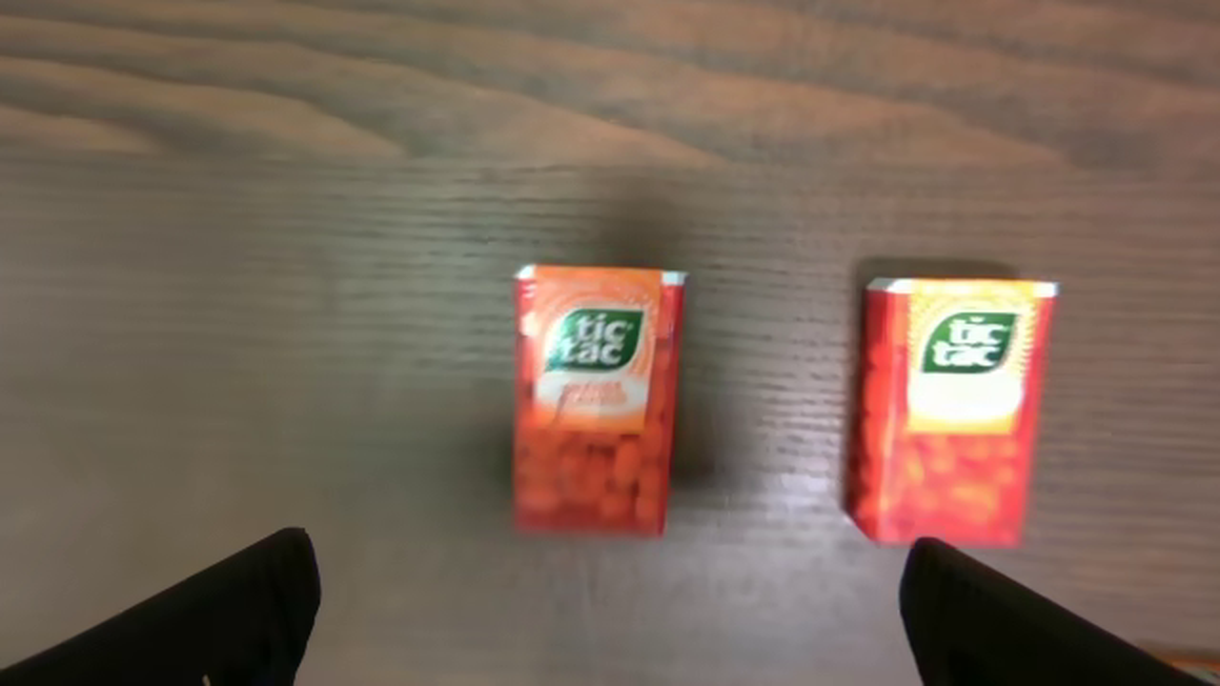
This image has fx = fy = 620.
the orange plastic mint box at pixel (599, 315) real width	35 mm
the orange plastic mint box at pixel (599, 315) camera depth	134 mm
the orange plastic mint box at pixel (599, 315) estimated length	60 mm
